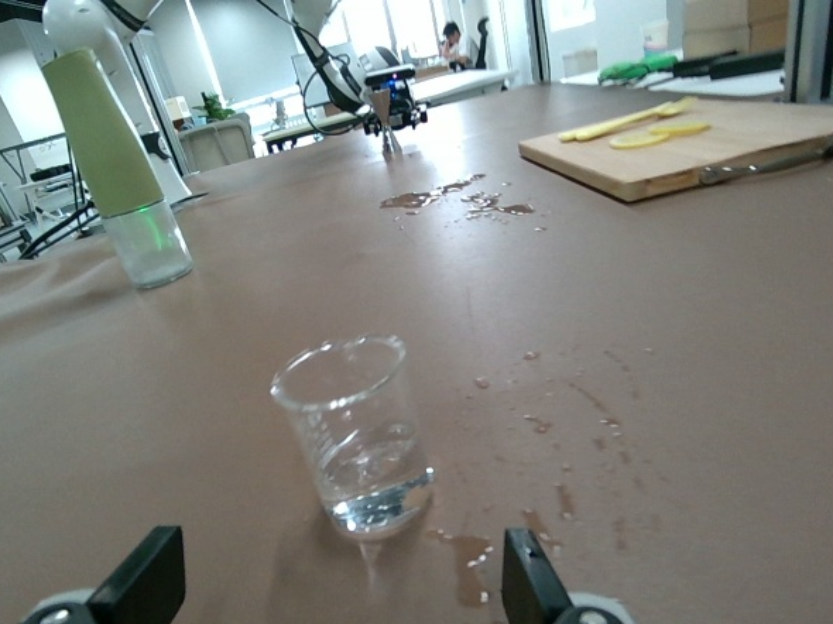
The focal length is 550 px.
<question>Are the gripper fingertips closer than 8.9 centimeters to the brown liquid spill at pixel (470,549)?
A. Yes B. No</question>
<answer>A. Yes</answer>
